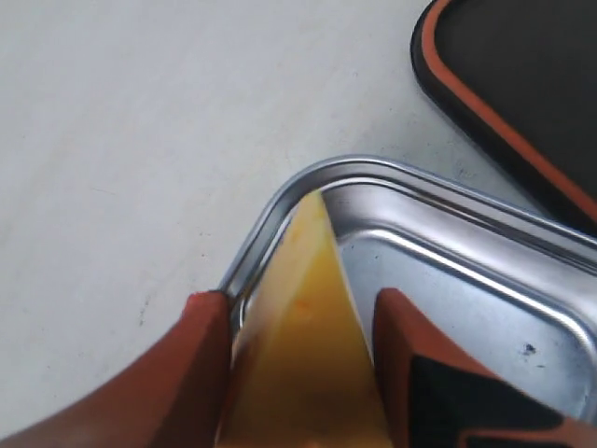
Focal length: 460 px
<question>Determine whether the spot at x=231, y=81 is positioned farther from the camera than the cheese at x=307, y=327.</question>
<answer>yes</answer>
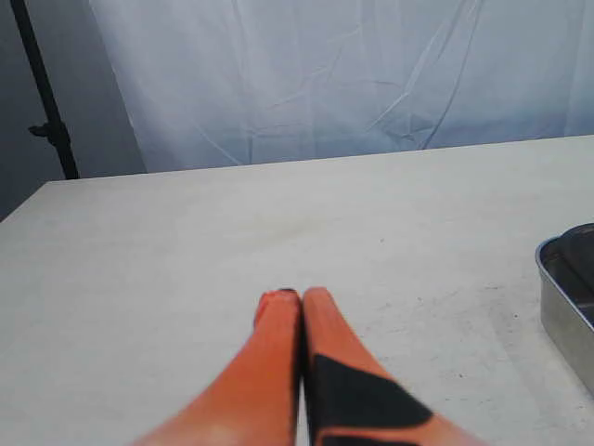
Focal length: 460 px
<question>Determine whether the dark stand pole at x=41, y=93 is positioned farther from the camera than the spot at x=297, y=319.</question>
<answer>yes</answer>
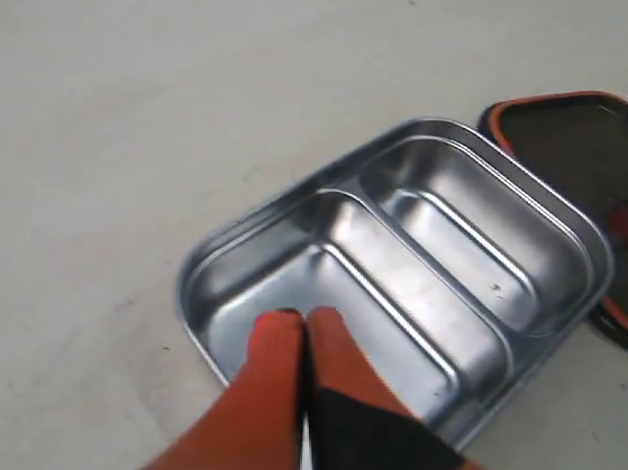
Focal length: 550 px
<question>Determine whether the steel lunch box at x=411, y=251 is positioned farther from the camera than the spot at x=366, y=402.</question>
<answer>yes</answer>
